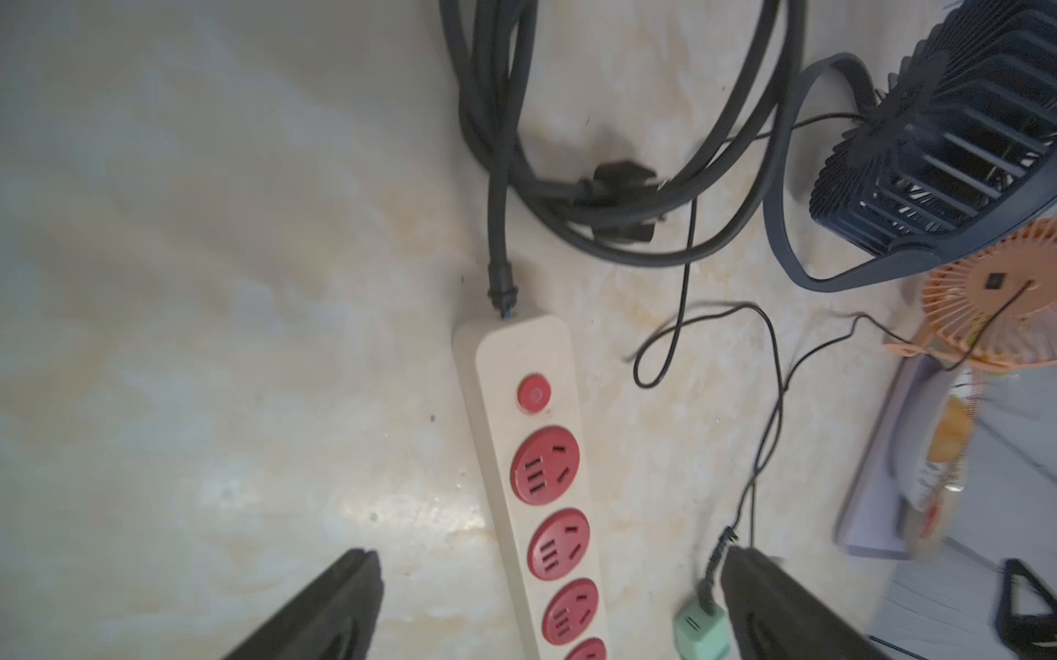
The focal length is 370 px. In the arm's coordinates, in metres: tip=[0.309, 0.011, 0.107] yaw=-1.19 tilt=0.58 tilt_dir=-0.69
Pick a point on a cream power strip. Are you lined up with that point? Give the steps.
Cream power strip: pixel (515, 353)
Going straight down, the gripper lands at: (441, 426)
Error right in the image ~ 0.023 m
Error up in the image ~ 0.036 m
Image right, in the arm's axes = (cos(yaw), sin(yaw)) = (cos(-1.19), sin(-1.19)) = (0.372, -0.928)
Image up, in the arm's axes = (-sin(yaw), cos(yaw)) = (0.928, 0.372)
Move = error right * image right + error up * image up = 0.023 * (0.372, -0.928) + 0.036 * (0.928, 0.372) = (0.042, -0.008) m
New position = tip + move = (0.309, 0.011) + (0.042, -0.008) = (0.351, 0.003) m
Length of the move = sqrt(0.042**2 + (-0.008)**2) = 0.043 m
Lined up (within 0.02 m)? 0.043 >= 0.02, so no
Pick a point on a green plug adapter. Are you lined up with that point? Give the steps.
Green plug adapter: pixel (702, 631)
Going straight down, the gripper lands at: (441, 426)
Error right in the image ~ 0.192 m
Error up in the image ~ -0.198 m
Image right, in the arm's axes = (cos(yaw), sin(yaw)) = (cos(-1.19), sin(-1.19)) = (0.372, -0.928)
Image up, in the arm's axes = (-sin(yaw), cos(yaw)) = (0.928, 0.372)
Move = error right * image right + error up * image up = 0.192 * (0.372, -0.928) + (-0.198) * (0.928, 0.372) = (-0.112, -0.252) m
New position = tip + move = (0.309, 0.011) + (-0.112, -0.252) = (0.197, -0.241) m
Length of the move = sqrt((-0.112)**2 + (-0.252)**2) = 0.276 m
Lined up (within 0.02 m)? 0.276 >= 0.02, so no
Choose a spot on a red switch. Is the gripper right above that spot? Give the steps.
Red switch: pixel (534, 390)
Going straight down, the gripper lands at: (441, 426)
Error right in the image ~ 0.032 m
Error up in the image ~ 0.020 m
Image right, in the arm's axes = (cos(yaw), sin(yaw)) = (cos(-1.19), sin(-1.19)) = (0.372, -0.928)
Image up, in the arm's axes = (-sin(yaw), cos(yaw)) = (0.928, 0.372)
Move = error right * image right + error up * image up = 0.032 * (0.372, -0.928) + 0.020 * (0.928, 0.372) = (0.030, -0.022) m
New position = tip + move = (0.309, 0.011) + (0.030, -0.022) = (0.339, -0.011) m
Length of the move = sqrt(0.030**2 + (-0.022)**2) = 0.037 m
Lined up (within 0.02 m)? 0.037 >= 0.02, so no
